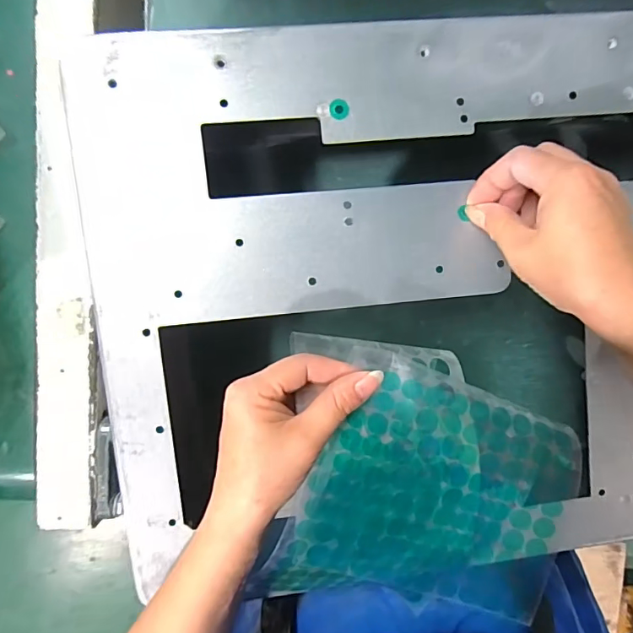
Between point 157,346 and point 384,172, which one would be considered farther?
point 384,172

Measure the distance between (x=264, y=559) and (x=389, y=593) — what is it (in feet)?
0.42

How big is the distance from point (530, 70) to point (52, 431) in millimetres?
456

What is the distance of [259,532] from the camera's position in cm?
25.0

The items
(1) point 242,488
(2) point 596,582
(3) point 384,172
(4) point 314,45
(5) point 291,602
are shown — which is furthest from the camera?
(2) point 596,582

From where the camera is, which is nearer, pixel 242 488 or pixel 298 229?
pixel 242 488

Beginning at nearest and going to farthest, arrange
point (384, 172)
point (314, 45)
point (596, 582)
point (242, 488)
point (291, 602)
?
point (242, 488), point (314, 45), point (291, 602), point (384, 172), point (596, 582)

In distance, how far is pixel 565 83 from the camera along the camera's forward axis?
28.6 cm

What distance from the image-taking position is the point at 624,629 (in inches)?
45.30

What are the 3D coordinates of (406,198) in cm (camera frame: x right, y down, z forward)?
(5.6, -7.2, 29.0)

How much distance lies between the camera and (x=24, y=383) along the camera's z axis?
420 mm

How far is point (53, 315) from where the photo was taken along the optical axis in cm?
41.5

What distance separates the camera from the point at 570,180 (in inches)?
8.87

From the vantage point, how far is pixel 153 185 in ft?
0.93

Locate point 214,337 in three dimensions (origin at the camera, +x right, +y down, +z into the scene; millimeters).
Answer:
(-76, 16, 370)

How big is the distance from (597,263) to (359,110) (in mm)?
159

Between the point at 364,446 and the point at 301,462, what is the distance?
0.04m

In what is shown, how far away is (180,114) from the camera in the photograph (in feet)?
0.92

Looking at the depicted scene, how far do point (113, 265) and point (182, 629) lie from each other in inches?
7.84

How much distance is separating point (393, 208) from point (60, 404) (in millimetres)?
328

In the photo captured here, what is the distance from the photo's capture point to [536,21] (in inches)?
11.13

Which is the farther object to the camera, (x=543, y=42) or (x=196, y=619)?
(x=543, y=42)

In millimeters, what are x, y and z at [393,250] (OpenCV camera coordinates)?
(49, -41, 293)
